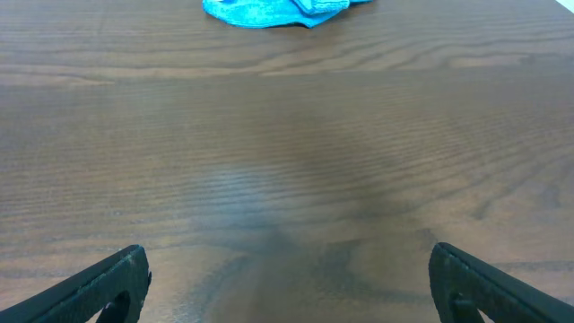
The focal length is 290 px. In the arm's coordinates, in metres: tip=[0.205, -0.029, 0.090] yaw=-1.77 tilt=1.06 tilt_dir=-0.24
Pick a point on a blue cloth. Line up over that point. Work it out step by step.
Blue cloth: pixel (254, 18)
Going straight down, the gripper lands at: (272, 315)
Offset right in the picture ~ -0.033 m
Offset up in the picture ~ 0.305 m
Picture right, in the arm's axes = (cos(yaw), sin(yaw)) = (cos(-1.77), sin(-1.77)) = (-0.198, -0.980)
Picture up, in the arm's axes = (-sin(yaw), cos(yaw)) = (0.980, -0.198)
Move = offset right * picture right + offset up * picture up = -0.033 * (-0.198, -0.980) + 0.305 * (0.980, -0.198) = (0.305, -0.028) m
New position = tip + move = (0.205, -0.029) + (0.305, -0.028) = (0.510, -0.057) m
Length of the move = sqrt(0.305**2 + (-0.028)**2) = 0.306 m
Already lined up (within 0.02 m)? 0.306 >= 0.02, so no
